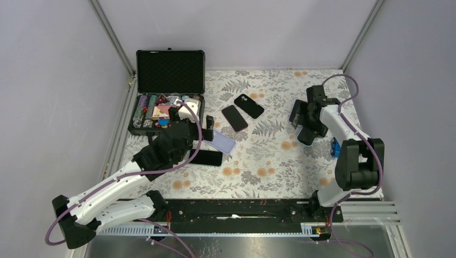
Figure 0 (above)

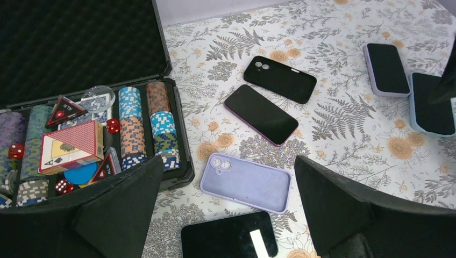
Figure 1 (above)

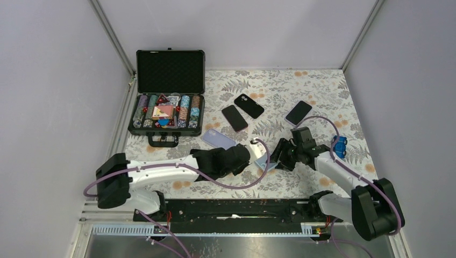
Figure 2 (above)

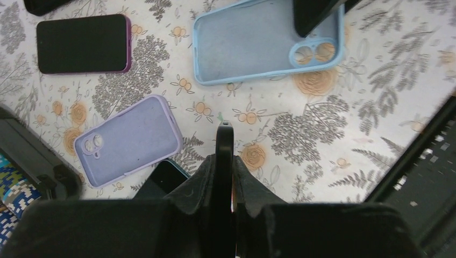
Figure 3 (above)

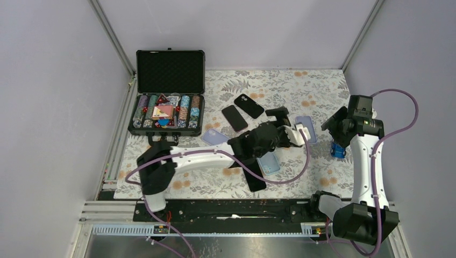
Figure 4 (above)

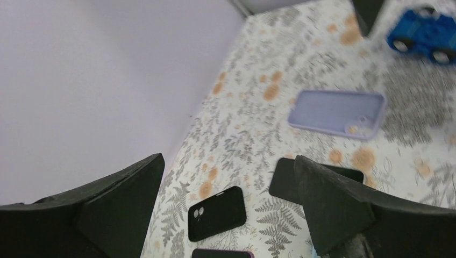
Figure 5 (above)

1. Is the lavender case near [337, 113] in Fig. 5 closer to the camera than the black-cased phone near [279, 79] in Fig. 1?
Yes.
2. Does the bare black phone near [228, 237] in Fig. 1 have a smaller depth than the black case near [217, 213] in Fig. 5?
Yes.
